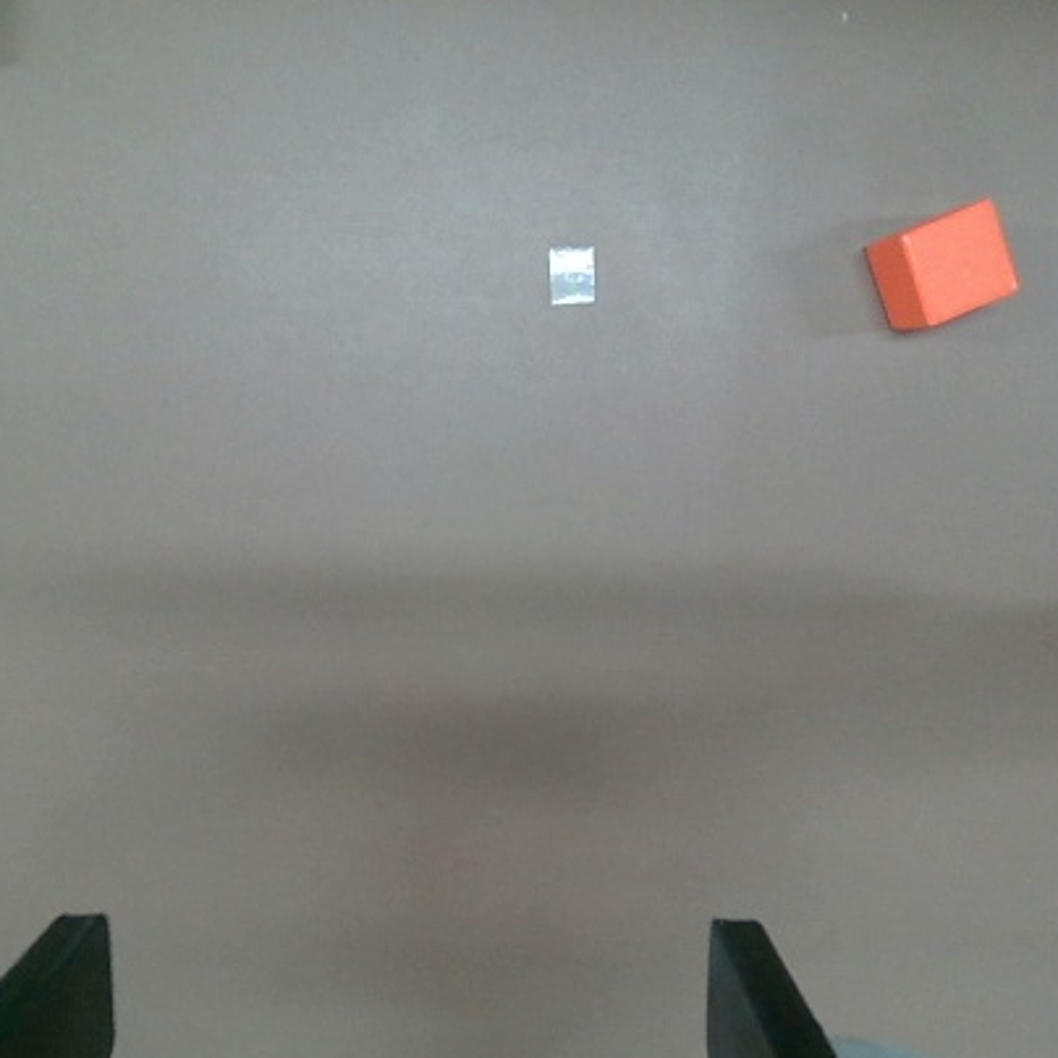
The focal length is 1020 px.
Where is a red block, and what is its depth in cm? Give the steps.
Position in the image: (949, 265)
Edges: (927, 223), (960, 314)
Size in the image = √((960 - 927)² + (314 - 223)²) = 97 px
Actual size ≈ 4.9 cm
Distance from the camera = focal length × actual size / size in the image = 1020 × 4.9 / 97 = 51.5 cm
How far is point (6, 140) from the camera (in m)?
0.541
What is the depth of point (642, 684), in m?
0.596
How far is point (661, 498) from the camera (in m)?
0.578
